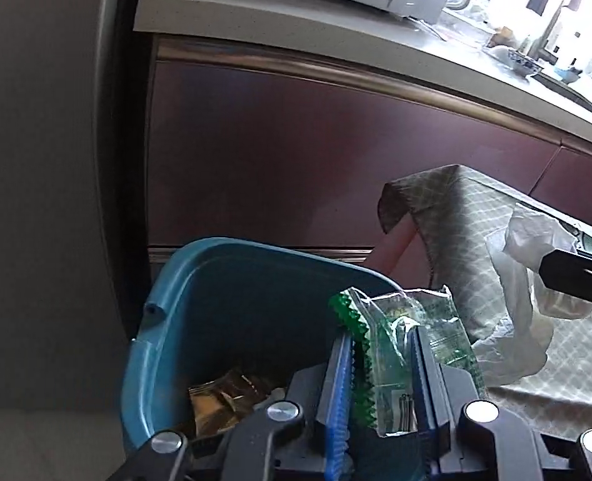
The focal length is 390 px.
> Check the photo: how much farther is the surface at x=523, y=57 than the open bin at x=175, y=338? Answer in millimeters. Leave out the unit.
349
> What distance separates the surface at x=511, y=330 from the camera? Answer in millimeters. Leave out the unit.
174
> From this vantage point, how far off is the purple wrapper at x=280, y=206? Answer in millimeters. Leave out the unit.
no purple wrapper visible
